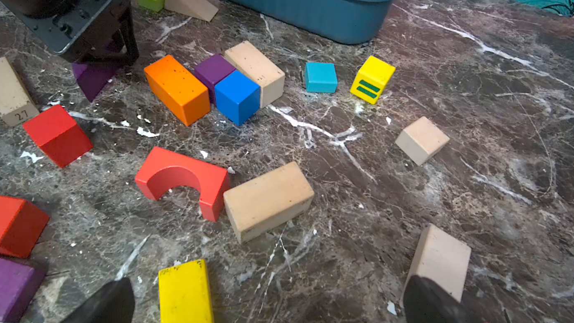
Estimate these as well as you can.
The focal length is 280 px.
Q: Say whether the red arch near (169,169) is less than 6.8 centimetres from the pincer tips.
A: no
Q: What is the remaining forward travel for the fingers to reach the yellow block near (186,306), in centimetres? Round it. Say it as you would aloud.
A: five centimetres
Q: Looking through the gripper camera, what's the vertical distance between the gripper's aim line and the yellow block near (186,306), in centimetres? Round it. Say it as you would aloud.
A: down by seven centimetres
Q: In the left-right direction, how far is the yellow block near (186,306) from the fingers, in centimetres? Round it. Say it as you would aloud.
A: left by five centimetres
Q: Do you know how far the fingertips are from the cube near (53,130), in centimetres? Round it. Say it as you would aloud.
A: twenty-one centimetres
